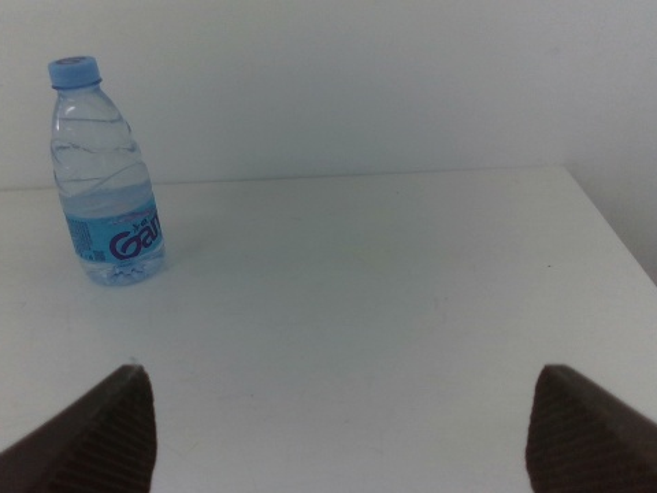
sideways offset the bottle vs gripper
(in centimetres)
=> Left: 15.6 centimetres.
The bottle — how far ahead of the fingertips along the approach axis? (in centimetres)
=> Approximately 33.0 centimetres.
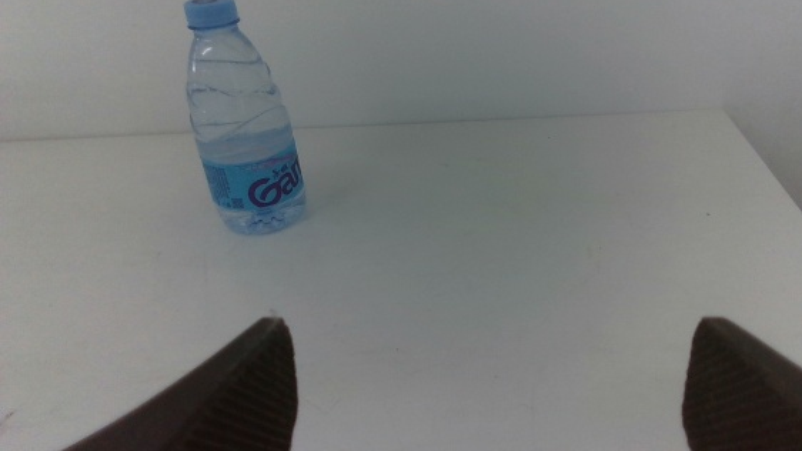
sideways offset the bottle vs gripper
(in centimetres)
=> Left: 15.6 centimetres.
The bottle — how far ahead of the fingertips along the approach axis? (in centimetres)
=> Approximately 33.0 centimetres.
